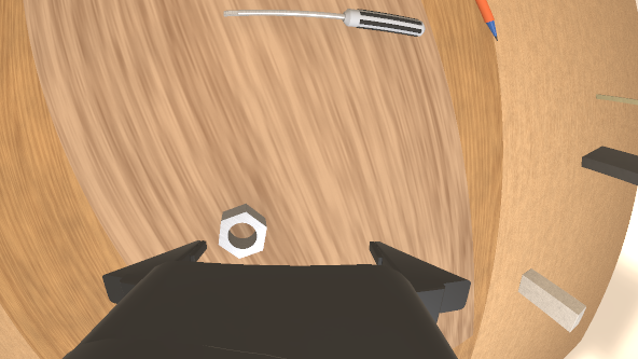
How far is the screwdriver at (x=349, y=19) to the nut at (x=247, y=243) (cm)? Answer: Estimated: 17.4 centimetres.
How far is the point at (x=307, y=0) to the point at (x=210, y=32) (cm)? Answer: Estimated: 7.1 centimetres.
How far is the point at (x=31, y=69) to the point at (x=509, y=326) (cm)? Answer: Estimated: 260.0 centimetres.
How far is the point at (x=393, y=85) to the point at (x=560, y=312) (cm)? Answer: Estimated: 189.3 centimetres.
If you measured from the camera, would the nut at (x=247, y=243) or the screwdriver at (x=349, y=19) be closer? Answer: The screwdriver is closer to the camera.
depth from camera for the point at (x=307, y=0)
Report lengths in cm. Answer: Roughly 17.4 centimetres.
